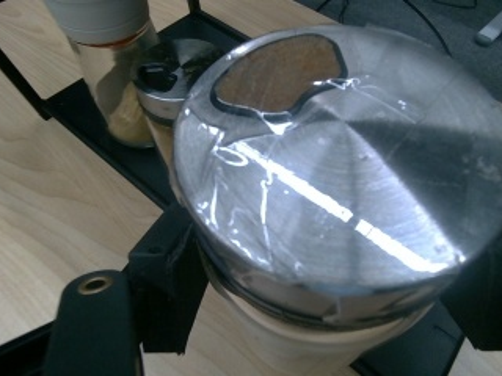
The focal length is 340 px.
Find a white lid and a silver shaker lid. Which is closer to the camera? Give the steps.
White lid: at (96, 21), depth ≈ 20.8 cm
Silver shaker lid: at (345, 152), depth ≈ 6.8 cm
Depths: 6.8 < 20.8
Closer: silver shaker lid
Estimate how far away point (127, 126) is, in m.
0.27
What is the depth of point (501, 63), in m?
1.67
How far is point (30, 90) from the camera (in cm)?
29.1
